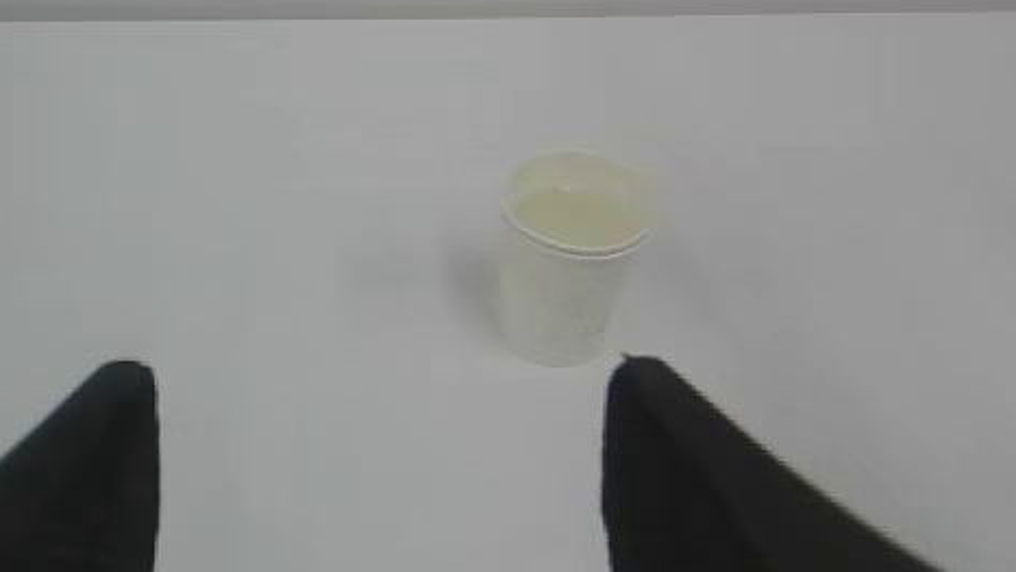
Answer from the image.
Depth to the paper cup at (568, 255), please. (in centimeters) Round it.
46
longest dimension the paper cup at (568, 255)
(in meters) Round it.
0.10
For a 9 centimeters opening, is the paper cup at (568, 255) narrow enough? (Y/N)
Y.
